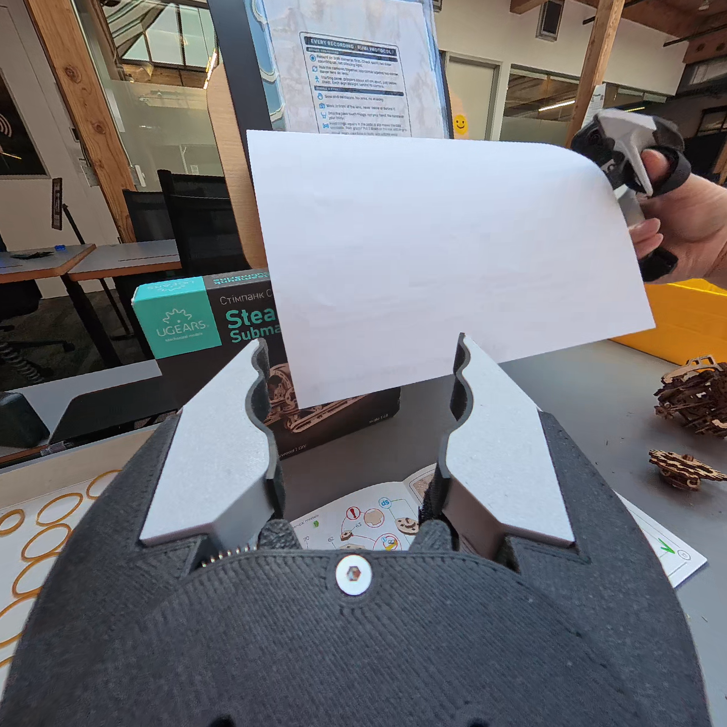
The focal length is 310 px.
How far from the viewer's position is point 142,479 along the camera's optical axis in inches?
2.77

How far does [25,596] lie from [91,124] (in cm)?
261.3

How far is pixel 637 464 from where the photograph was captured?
0.895ft

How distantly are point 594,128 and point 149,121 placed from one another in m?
4.025

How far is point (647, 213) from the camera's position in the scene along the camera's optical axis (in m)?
0.279

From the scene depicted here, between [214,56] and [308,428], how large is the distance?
4.027 metres

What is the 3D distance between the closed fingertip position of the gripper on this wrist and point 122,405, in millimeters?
372

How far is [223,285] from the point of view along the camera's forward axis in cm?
19.9

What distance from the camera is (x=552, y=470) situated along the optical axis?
7.1 centimetres

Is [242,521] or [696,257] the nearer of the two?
[242,521]

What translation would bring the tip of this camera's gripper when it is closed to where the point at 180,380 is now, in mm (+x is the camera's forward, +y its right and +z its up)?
(56, -125, -26)

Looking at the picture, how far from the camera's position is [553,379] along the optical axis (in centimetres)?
39.2

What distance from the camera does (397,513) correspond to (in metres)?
0.230

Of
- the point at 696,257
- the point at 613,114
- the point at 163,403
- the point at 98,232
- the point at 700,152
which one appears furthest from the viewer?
the point at 700,152

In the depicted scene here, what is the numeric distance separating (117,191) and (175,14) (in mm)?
2166

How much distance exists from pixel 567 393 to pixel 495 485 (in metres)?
0.369

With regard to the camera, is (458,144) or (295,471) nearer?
(458,144)

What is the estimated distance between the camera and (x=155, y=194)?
1.867 metres

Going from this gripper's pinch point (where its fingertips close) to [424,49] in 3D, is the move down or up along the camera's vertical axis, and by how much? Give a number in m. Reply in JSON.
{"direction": "up", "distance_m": 0.387}

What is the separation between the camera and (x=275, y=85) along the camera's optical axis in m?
0.327

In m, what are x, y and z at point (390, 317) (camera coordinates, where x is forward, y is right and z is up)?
(0.191, 0.017, 0.029)

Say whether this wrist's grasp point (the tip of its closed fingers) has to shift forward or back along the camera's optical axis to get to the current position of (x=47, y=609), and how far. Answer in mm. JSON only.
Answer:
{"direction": "back", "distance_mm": 103}

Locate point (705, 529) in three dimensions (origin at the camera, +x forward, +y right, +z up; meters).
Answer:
(0.222, 0.249, -0.121)

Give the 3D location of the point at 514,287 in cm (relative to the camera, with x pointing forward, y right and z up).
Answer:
(21.5, 10.6, 5.3)

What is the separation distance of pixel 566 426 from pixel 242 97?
1.578ft

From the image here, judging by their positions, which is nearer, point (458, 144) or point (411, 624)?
point (411, 624)

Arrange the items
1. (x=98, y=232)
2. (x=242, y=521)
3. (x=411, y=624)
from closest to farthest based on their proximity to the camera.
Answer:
(x=411, y=624)
(x=242, y=521)
(x=98, y=232)
